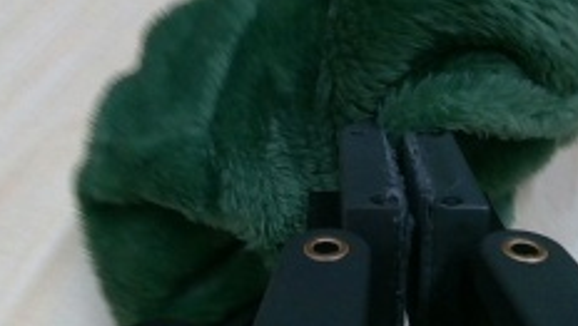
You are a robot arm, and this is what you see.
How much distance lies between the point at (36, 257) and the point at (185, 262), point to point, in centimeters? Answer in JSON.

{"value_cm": 7.6}

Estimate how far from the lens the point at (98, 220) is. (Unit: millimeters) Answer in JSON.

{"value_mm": 143}

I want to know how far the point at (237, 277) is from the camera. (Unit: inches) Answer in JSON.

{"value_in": 5.5}

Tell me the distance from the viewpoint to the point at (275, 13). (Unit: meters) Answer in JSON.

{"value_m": 0.133}

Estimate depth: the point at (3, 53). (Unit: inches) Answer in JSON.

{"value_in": 9.7}

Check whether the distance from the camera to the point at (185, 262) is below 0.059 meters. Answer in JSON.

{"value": false}

